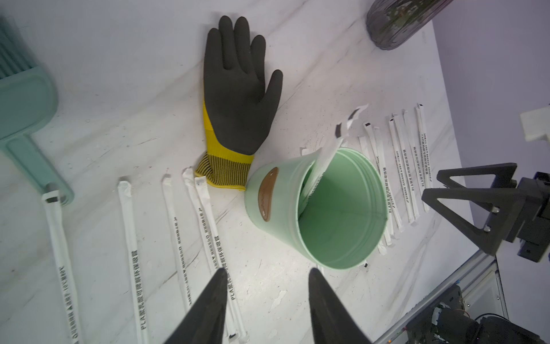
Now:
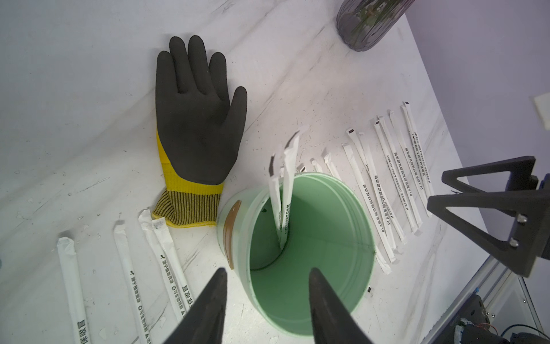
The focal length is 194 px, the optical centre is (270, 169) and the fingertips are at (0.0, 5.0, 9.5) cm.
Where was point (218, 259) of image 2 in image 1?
[243, 219]
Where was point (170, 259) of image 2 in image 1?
[207, 212]
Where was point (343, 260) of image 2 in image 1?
[357, 226]
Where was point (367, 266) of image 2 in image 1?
[379, 229]
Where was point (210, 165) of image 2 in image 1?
[245, 137]
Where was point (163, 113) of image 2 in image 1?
[210, 85]
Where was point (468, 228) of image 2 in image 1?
[453, 216]
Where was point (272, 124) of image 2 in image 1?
[299, 108]
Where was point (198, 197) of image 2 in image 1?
[233, 163]
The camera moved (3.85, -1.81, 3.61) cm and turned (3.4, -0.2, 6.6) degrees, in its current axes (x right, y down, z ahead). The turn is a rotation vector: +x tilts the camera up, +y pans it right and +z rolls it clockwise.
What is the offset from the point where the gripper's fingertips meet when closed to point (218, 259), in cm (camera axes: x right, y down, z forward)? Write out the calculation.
Same point in image 1: (243, 219)
Lens distortion: small
Without the rotation = (243, 219) rotated by (-3.4, 0.2, -6.6) degrees = (250, 234)
Disparity in x = 250 - 218 = 32 px
Pixels from centre = 250 - 270 = -20 px
Depth = (focal length · move right - pixels from centre · move ahead) / disparity = (194 · 3.85 - (-20) · 3.61) / 32 = (746.9 - (-72.2)) / 32 = 819.1 / 32 = 25.6 cm
Right of the camera ≈ -6.9 cm
Down from the camera ≈ 11.1 cm
Offset = (right, down, depth) - fingertips = (-6.9, 11.1, 25.6) - (0.0, 5.0, 9.5) = (-6.9, 6.1, 16.1) cm
Is that point where the fingertips would close? no
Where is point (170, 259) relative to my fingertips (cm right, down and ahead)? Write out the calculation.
Same point in image 1: (207, 212)
Lens distortion: small
Without the rotation = (207, 212) rotated by (-3.4, 0.2, -6.6) degrees = (213, 231)
Disparity in x = 213 - 170 = 43 px
Pixels from centre = 213 - 270 = -57 px
Depth = (focal length · move right - pixels from centre · move ahead) / disparity = (194 · 3.85 - (-57) · 3.61) / 43 = (746.9 - (-205.77)) / 43 = 952.67 / 43 = 22.2 cm
Right of the camera ≈ -11.4 cm
Down from the camera ≈ 9.7 cm
Offset = (right, down, depth) - fingertips = (-11.4, 9.7, 22.2) - (0.0, 5.0, 9.5) = (-11.4, 4.7, 12.7) cm
Is that point where the fingertips would close? no
